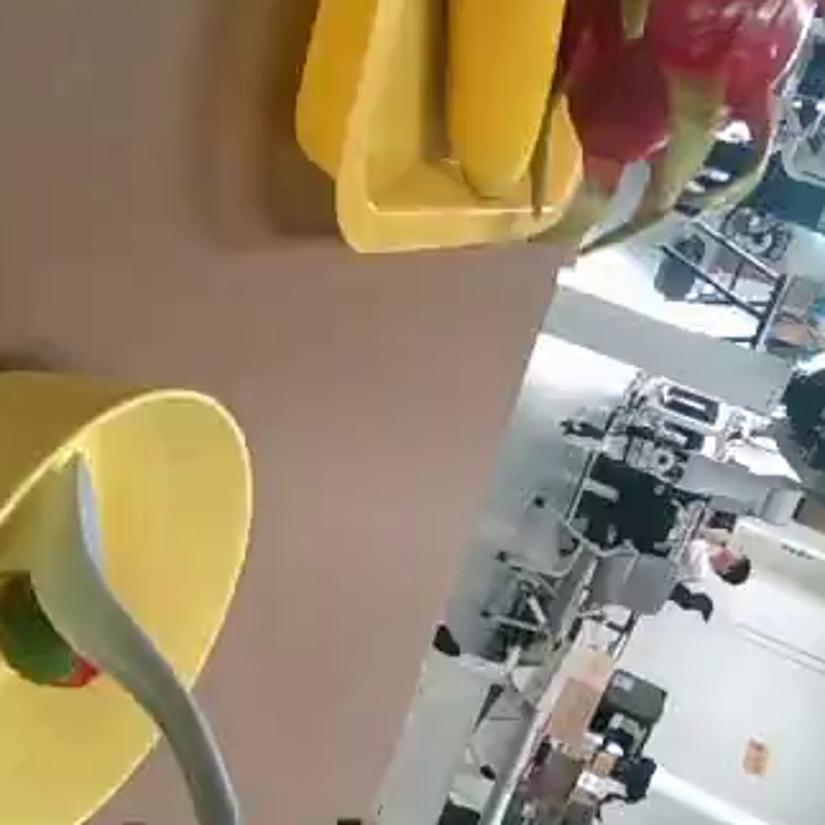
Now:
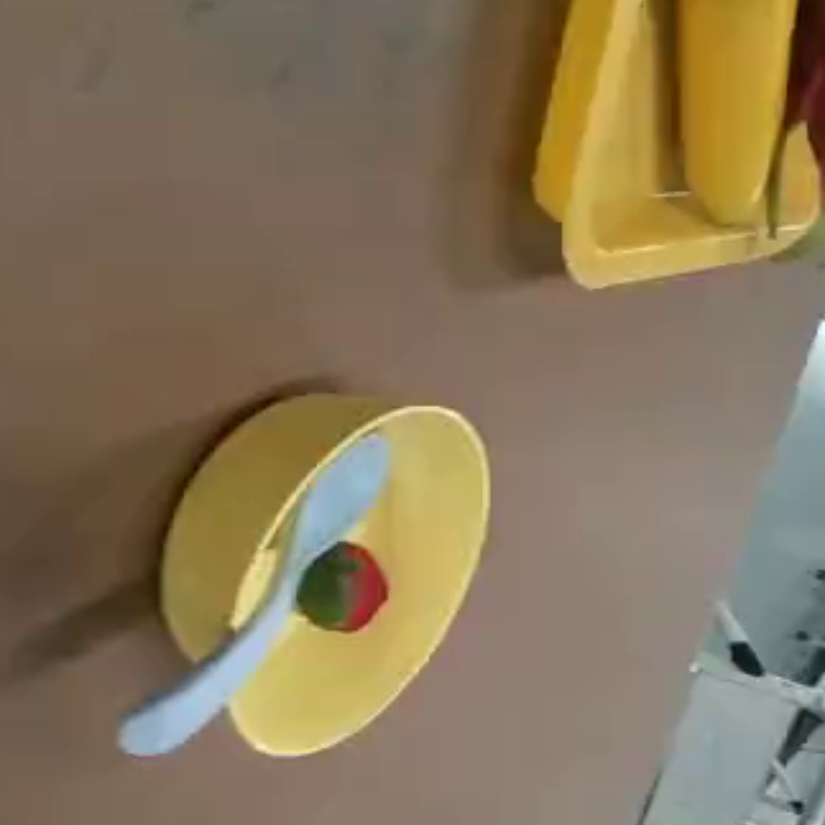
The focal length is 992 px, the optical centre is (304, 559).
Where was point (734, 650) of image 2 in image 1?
[437, 633]
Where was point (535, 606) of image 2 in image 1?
[281, 621]
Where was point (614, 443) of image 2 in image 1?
[364, 437]
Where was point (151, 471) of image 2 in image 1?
out of view
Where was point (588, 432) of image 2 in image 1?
[340, 426]
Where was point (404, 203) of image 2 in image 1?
[143, 120]
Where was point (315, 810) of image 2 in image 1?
out of view
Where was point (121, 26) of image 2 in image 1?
out of view
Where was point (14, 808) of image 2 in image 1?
out of view
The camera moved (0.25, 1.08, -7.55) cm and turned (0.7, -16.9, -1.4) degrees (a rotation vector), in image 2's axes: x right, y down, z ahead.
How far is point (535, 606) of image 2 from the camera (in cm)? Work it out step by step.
Same point in image 1: (281, 621)
Lens distortion: small
With the camera's turn undone = (281, 621) rotated by (-0.7, 16.9, 1.4) degrees = (579, 639)
Shift in x = 579 - 535 = 44 px
Pixels from centre = 579 - 304 = 275 px
Depth = (focal length · move right - pixels from centre · move ahead) / shift = (992 · 0.25 - 275 · (-7.55)) / 44 = (248 - (-2076.25)) / 44 = 2324.25 / 44 = 52.8 cm
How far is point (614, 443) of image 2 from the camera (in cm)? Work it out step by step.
Same point in image 1: (364, 437)
Lens distortion: small
With the camera's turn undone = (364, 437) rotated by (-0.7, 16.9, 1.4) degrees = (675, 447)
Shift in x = 675 - 614 = 61 px
Pixels from centre = 675 - 304 = 371 px
Depth = (focal length · move right - pixels from centre · move ahead) / shift = (992 · 0.25 - 371 · (-7.55)) / 61 = (248 - (-2801.05)) / 61 = 3049.05 / 61 = 50.0 cm
